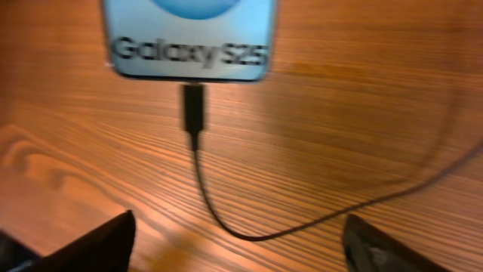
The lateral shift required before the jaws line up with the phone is 1 inch to the left.
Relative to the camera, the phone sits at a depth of 4 inches.
